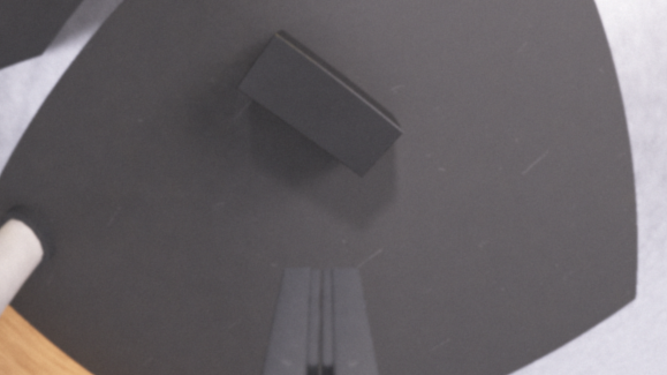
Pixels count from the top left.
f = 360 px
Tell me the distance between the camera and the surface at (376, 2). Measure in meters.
0.262 meters
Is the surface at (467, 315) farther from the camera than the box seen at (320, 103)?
yes
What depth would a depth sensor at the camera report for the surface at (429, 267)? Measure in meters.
0.393 meters
